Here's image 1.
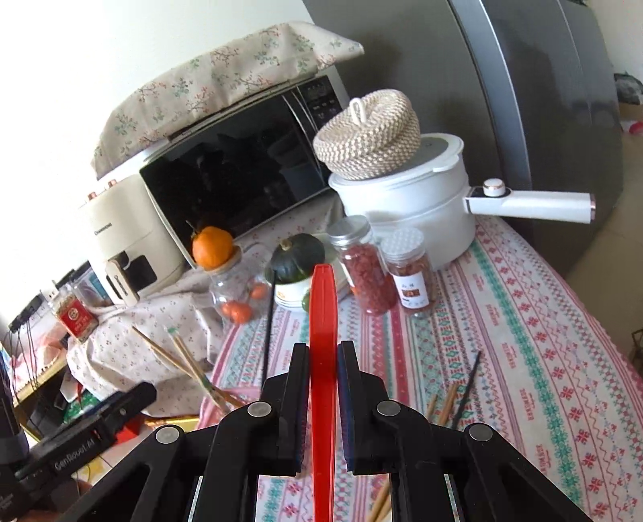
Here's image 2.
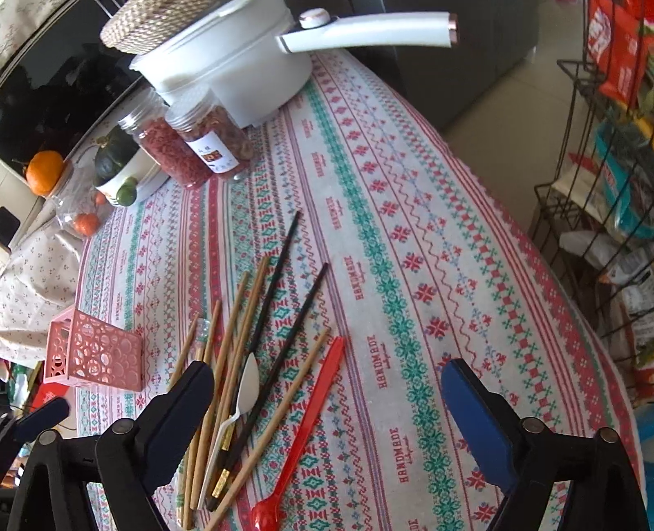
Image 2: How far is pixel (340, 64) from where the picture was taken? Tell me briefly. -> Approximately 16 inches.
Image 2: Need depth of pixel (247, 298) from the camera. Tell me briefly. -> It's 11 inches away.
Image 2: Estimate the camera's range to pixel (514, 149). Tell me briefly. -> Depth: 23 inches.
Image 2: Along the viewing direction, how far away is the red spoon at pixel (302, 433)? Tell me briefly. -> That's 8 inches.
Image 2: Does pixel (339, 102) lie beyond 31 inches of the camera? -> No.
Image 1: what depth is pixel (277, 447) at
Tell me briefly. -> Looks like 3 inches.
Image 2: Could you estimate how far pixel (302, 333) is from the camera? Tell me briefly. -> The camera is 10 inches from pixel (302, 333).
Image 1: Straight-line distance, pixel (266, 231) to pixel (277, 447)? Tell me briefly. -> The distance is about 25 inches.
